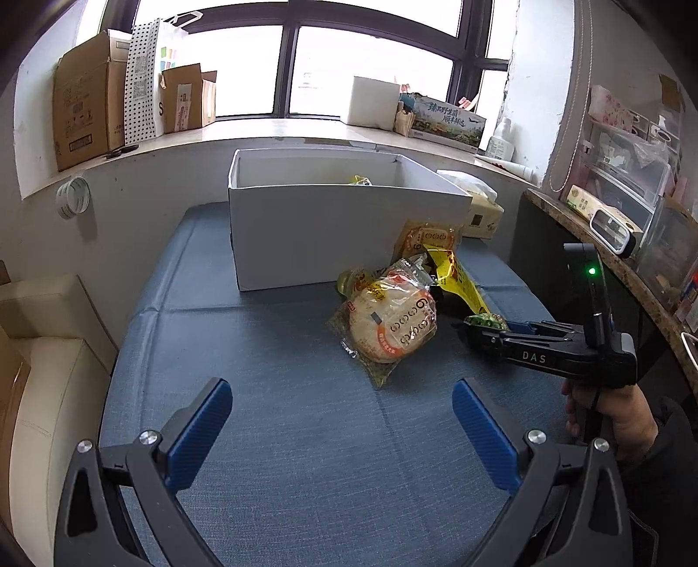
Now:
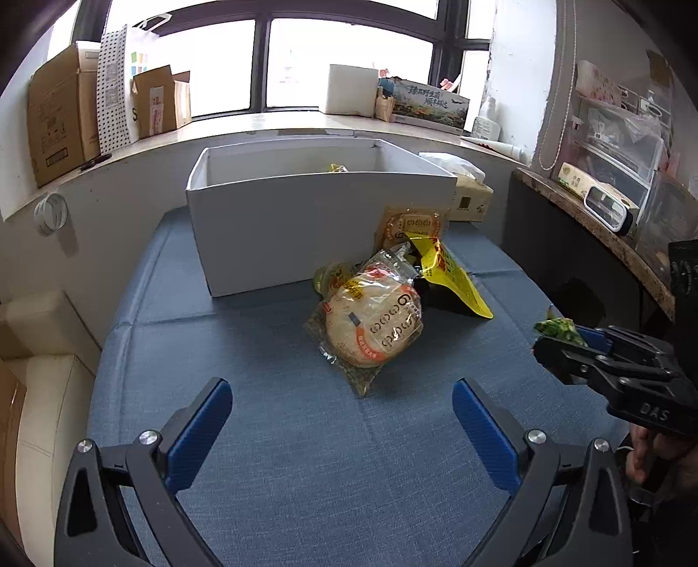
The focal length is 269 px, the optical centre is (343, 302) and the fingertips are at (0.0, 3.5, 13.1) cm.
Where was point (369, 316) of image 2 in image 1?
[390, 316]
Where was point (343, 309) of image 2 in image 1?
[366, 308]
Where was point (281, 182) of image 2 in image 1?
[310, 189]
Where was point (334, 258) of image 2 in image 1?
[357, 264]
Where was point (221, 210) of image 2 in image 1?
[259, 211]
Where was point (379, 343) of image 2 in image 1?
[398, 340]
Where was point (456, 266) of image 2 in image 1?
[466, 278]
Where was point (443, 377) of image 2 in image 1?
[451, 377]
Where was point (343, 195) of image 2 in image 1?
[366, 207]
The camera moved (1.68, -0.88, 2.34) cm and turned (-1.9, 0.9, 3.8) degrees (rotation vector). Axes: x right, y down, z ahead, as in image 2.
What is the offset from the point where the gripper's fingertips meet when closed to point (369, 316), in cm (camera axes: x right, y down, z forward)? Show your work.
Same point in image 1: (390, 316)
Lens distortion: small
Corrected for the turn = (390, 316) rotated by (1.9, -0.9, -3.8) degrees = (386, 304)
Shift in x = 386 − 369 = 17 px
Pixels from centre = 386 − 343 = 43 px
Depth = (focal length × move right − pixels from centre × move ahead) / shift = (269 × 1.68 − 43 × 2.34) / 17 = (451.92 − 100.62) / 17 = 351.3 / 17 = 20.7 cm
Right of the camera = (x − centre x) × depth / focal length = (369 − 343) × 20.7 / 269 = 2.0 cm
Down from the camera = (y − centre y) × depth / focal length = (316 − 302) × 20.7 / 269 = 1.1 cm
Offset = (right, down, depth) − fingertips = (2.0, 1.1, 20.7) − (0.0, 3.5, 13.1) = (2.0, -2.4, 7.6) cm
If I closed now, would that point be between the fingertips? no
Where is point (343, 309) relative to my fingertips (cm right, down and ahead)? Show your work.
Same point in image 1: (366, 308)
Lens distortion: small
Corrected for the turn = (366, 308) rotated by (1.9, -0.9, -3.8) degrees = (362, 298)
Shift in x = 362 − 343 = 19 px
Pixels from centre = 362 − 343 = 19 px
Depth = (focal length × move right − pixels from centre × move ahead) / shift = (269 × 1.68 − 19 × 2.34) / 19 = (451.92 − 44.46) / 19 = 407.46 / 19 = 21.4 cm
Right of the camera = (x − centre x) × depth / focal length = (343 − 343) × 21.4 / 269 = 0.0 cm
Down from the camera = (y − centre y) × depth / focal length = (309 − 302) × 21.4 / 269 = 0.6 cm
Offset = (right, down, depth) − fingertips = (0.0, 0.6, 21.4) − (0.0, 3.5, 13.1) = (0.0, -2.9, 8.3) cm
If I closed now, would that point be between the fingertips? no
